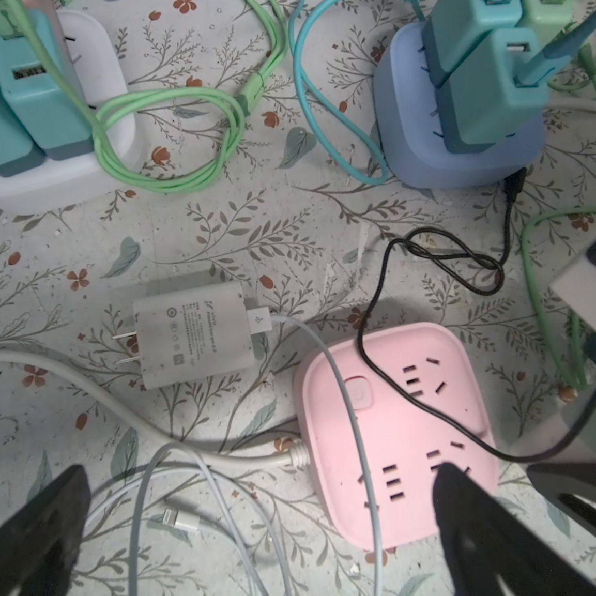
**how should the end effector move to reach the USB port located at (23,73), relative to itself**
left by 0.097 meters, up by 0.096 meters, forward by 0.108 meters

